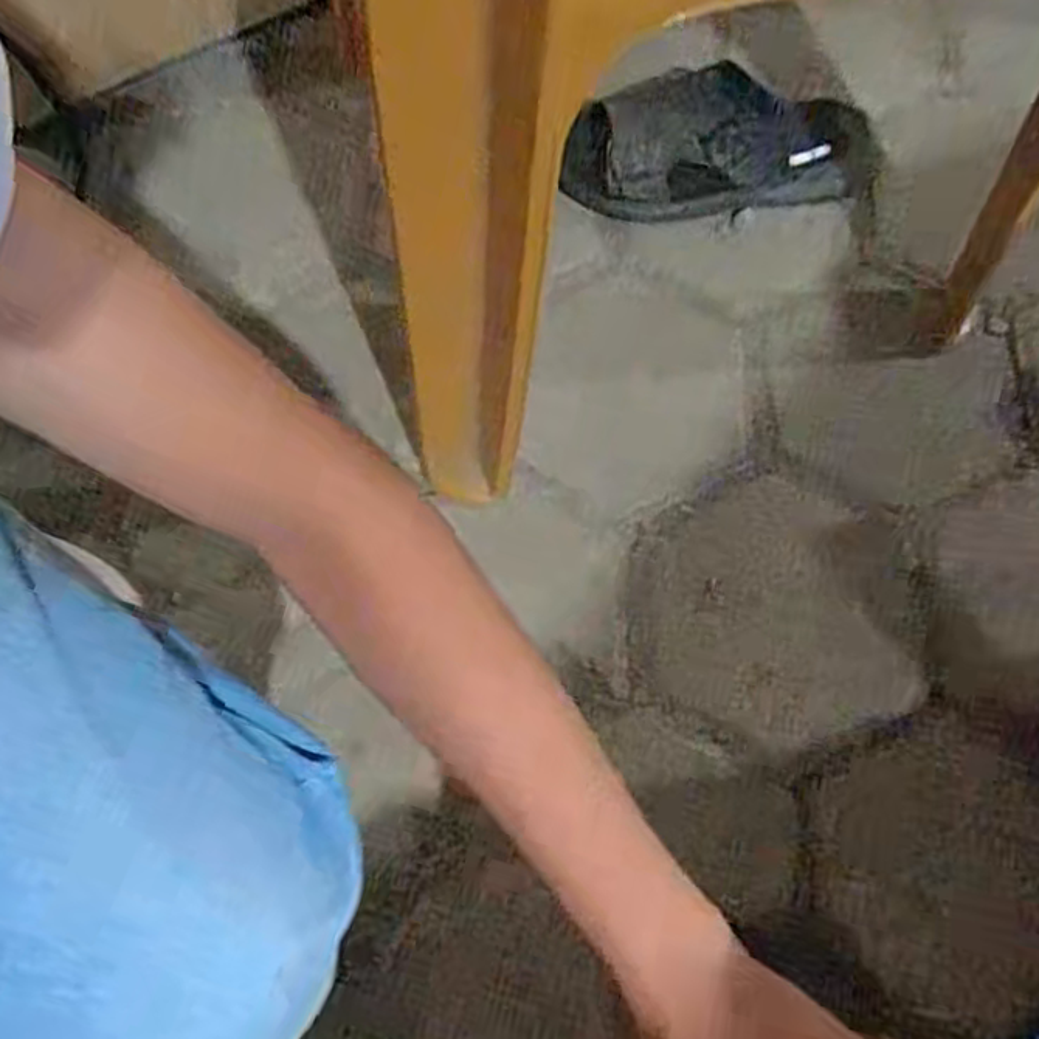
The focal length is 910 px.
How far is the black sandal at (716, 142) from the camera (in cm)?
70.8
